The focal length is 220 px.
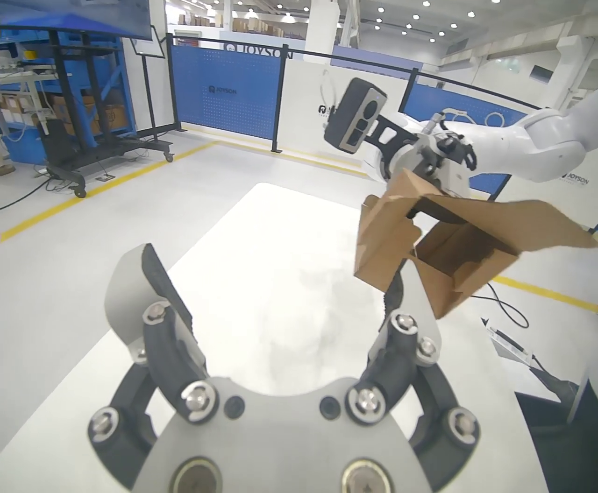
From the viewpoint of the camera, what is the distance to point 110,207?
155.3cm

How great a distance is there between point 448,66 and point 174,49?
580.0 cm

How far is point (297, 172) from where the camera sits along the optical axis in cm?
262.7

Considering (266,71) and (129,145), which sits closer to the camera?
(129,145)

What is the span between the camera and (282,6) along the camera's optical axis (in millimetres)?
3827

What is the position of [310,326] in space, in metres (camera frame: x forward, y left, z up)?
(0.348, -0.039, -0.119)

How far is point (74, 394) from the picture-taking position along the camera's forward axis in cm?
22.3

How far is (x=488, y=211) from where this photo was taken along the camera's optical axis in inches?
4.40

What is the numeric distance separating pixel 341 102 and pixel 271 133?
10.289 ft

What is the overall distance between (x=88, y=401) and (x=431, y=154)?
0.434 meters

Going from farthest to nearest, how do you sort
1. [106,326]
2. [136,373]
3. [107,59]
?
[107,59] > [106,326] > [136,373]

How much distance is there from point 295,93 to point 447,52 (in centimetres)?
500.4

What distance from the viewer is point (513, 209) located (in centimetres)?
9.8

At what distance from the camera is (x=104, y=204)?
1.559 metres

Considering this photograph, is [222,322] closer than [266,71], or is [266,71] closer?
[222,322]

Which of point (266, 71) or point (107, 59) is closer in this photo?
point (107, 59)

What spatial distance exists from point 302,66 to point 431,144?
3.010 meters

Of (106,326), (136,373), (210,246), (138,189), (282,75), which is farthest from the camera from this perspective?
(282,75)

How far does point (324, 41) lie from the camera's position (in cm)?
329.7

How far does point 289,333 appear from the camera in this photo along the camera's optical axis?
334 millimetres

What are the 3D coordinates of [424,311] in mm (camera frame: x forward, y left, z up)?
(89, -56, -25)

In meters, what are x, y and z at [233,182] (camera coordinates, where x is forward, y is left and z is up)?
(2.143, 0.500, 0.655)

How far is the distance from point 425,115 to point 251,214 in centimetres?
288.4
